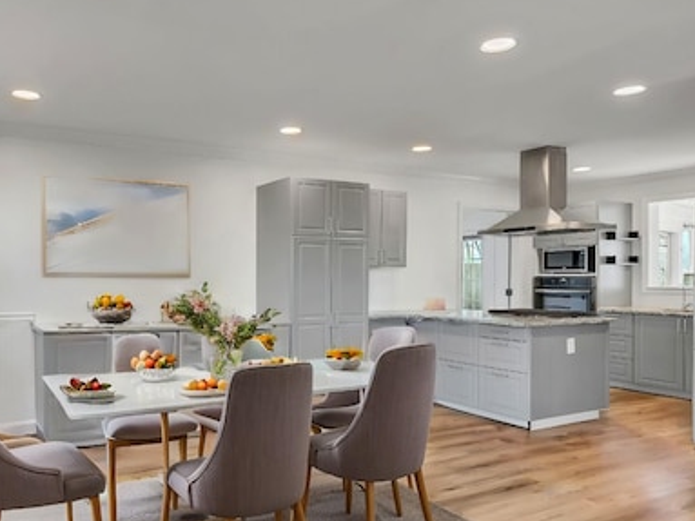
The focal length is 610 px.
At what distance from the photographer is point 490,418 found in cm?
548

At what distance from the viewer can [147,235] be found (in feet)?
16.5

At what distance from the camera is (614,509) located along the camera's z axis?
3.44 m

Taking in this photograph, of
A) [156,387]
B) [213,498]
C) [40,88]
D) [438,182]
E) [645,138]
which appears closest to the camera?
[213,498]

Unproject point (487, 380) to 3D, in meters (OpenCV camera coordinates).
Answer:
(1.19, 1.05, 5.51)

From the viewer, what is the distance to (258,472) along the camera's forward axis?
2.15 metres

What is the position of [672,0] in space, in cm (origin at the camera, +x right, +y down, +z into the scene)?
(136, -110, 283)

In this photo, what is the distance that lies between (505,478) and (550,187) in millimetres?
2862

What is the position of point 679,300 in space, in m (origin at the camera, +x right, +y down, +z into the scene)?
(3.58, 0.45, 7.22)

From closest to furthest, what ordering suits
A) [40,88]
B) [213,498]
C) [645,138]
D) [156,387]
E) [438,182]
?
[213,498], [156,387], [40,88], [645,138], [438,182]

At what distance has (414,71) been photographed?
142 inches

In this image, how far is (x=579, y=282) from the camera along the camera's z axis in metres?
7.15

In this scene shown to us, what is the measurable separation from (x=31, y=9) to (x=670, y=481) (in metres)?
4.36

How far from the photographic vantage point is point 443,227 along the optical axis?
23.3ft

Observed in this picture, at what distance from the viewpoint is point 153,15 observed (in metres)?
2.65

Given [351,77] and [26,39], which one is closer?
[26,39]

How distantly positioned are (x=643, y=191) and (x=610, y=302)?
4.33 feet

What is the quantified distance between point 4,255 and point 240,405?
11.0ft

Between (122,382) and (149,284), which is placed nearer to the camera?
(122,382)

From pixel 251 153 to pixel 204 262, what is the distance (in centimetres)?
112

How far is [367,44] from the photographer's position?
3.15m

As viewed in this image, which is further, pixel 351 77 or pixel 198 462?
pixel 351 77

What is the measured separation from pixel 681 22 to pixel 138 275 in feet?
13.1
